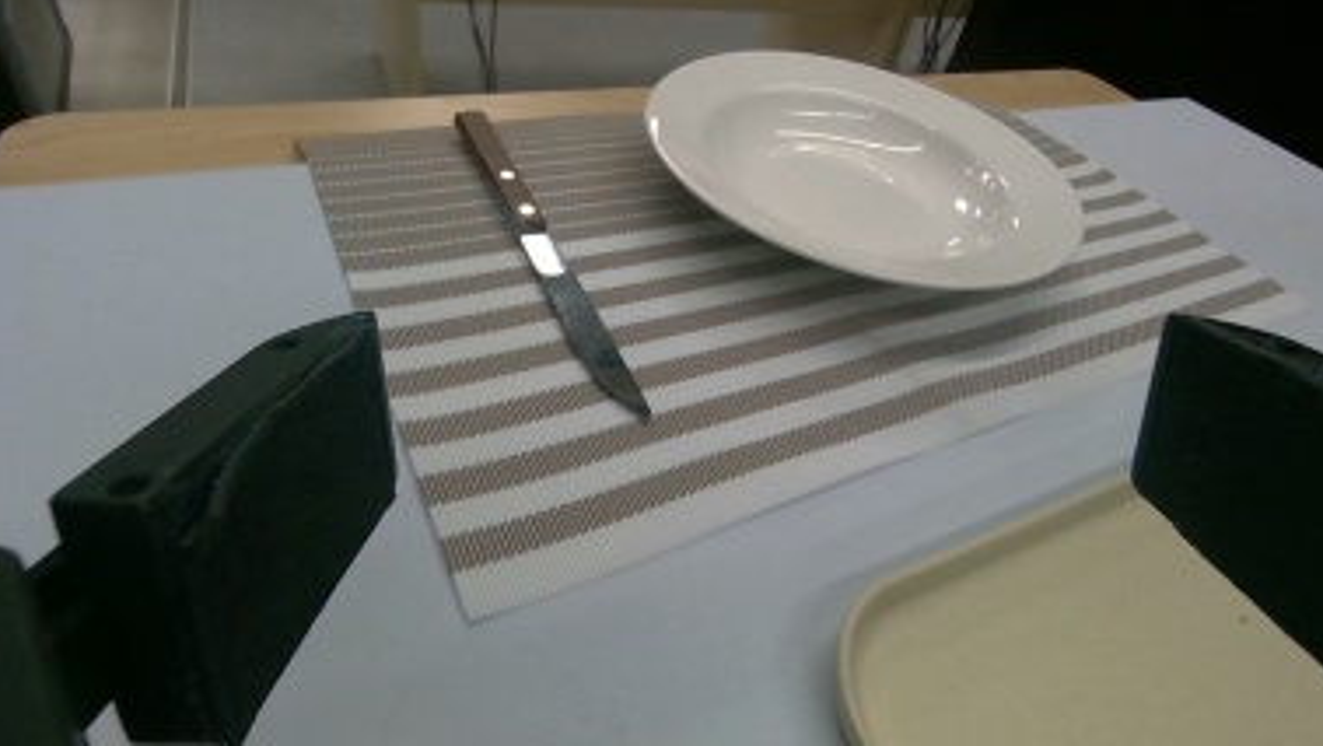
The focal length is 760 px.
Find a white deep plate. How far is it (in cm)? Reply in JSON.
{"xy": [859, 162], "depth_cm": 41.5}
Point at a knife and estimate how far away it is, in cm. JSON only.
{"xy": [554, 264], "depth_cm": 31.0}
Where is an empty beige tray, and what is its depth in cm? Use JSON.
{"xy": [1076, 642], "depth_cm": 22.1}
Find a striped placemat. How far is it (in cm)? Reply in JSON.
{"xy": [764, 380], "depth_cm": 28.5}
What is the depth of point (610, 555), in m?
0.219
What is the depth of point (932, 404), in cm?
29.2
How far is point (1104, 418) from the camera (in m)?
0.306
